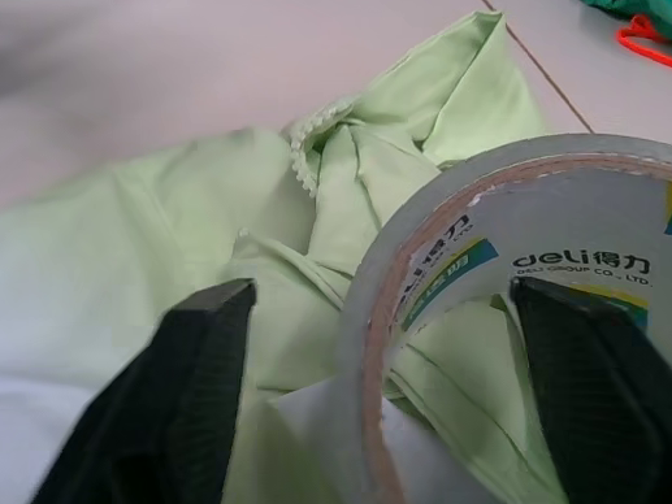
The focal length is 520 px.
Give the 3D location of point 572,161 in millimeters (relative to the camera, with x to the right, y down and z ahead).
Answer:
(46, -18, 98)

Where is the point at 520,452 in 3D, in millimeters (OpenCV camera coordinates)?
(42, 46, 115)

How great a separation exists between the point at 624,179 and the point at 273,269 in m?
0.10

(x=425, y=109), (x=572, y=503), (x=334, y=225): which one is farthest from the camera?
(x=425, y=109)

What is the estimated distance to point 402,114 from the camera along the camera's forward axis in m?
0.23

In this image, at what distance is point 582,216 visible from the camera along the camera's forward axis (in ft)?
0.35

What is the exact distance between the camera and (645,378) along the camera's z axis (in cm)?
6.1

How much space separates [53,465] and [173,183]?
0.14 meters

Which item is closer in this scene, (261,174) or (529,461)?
(529,461)

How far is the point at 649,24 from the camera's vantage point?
407 mm

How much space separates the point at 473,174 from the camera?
9.9 cm

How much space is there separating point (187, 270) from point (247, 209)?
34mm

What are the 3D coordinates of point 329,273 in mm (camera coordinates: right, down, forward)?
(-2, 6, 151)

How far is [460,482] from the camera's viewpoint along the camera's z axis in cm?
11.2

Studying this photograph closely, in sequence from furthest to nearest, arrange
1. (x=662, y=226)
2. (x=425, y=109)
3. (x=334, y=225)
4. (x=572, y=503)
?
1. (x=425, y=109)
2. (x=334, y=225)
3. (x=662, y=226)
4. (x=572, y=503)

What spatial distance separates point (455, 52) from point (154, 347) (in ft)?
0.69

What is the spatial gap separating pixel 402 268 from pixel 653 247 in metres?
0.06

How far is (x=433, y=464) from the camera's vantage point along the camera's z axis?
0.376ft

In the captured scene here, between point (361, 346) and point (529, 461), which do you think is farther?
point (529, 461)

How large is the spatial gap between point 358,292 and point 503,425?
0.06 metres

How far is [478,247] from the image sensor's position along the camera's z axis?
110mm

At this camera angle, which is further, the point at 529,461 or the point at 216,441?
the point at 529,461

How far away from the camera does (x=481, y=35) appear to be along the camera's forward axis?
0.24 m
